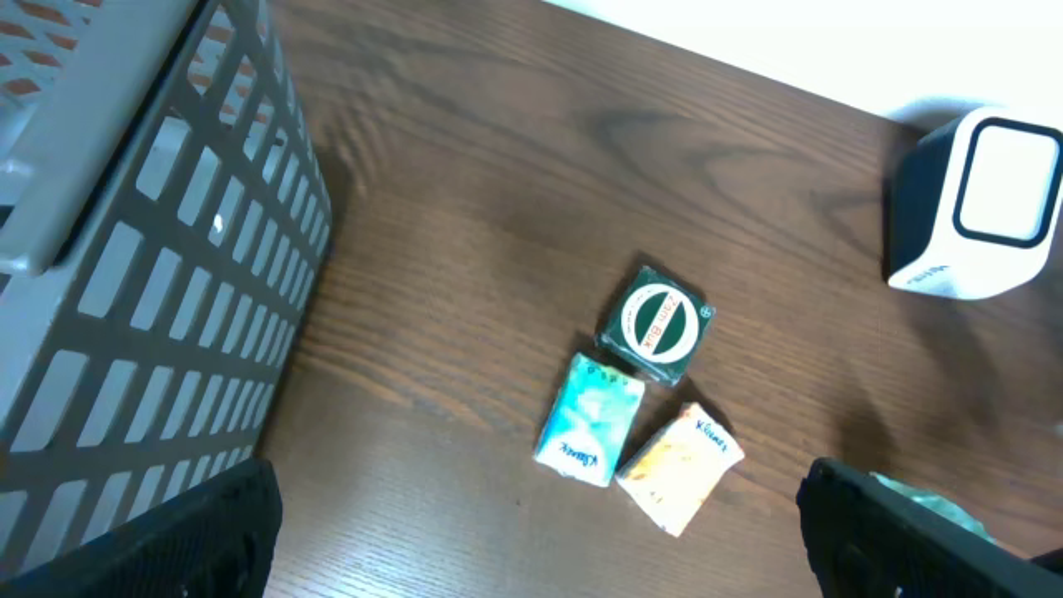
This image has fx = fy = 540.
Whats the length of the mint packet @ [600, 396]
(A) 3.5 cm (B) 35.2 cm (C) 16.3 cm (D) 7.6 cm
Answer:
(D) 7.6 cm
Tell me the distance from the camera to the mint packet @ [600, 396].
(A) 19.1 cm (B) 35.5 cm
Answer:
(B) 35.5 cm
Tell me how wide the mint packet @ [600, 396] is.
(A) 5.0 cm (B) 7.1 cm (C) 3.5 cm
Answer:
(A) 5.0 cm
